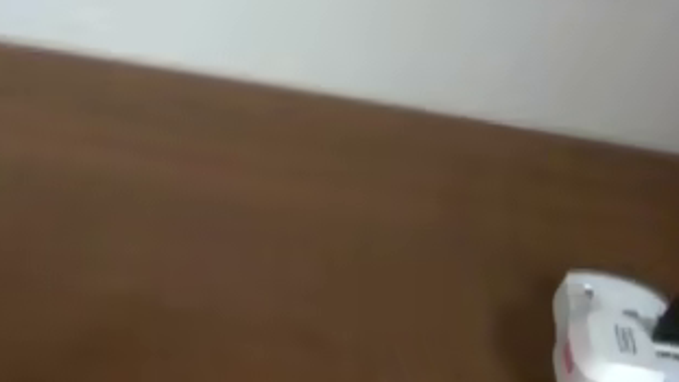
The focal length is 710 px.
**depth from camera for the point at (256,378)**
38.7 cm

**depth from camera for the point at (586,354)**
37.1 cm

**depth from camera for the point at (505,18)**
56.7 cm

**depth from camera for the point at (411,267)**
47.7 cm

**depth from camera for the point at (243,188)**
50.8 cm

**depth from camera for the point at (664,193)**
58.9 cm

